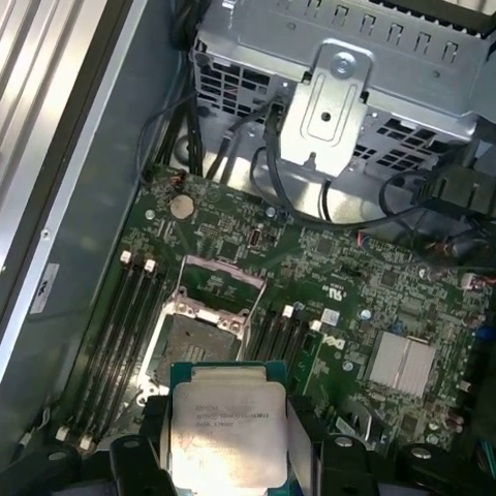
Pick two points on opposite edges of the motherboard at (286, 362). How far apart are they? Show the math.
True size ≈ 30.7 cm
Edge pixels: (99, 297), (460, 423)
Apparent size = √((460 − 99)² + (423 − 297)²) = 382 px
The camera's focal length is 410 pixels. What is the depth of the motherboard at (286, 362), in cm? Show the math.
Distance from the camera = focal length × true size / apparent size = 410 × 30.7 / 382 = 33.0 cm
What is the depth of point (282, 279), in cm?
33.8
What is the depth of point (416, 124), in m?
0.268
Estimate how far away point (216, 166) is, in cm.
36.0
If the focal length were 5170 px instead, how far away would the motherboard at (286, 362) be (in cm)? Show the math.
Distance from the camera = focal length × true size / apparent size = 5170 × 30.7 / 382 = 415.5 cm
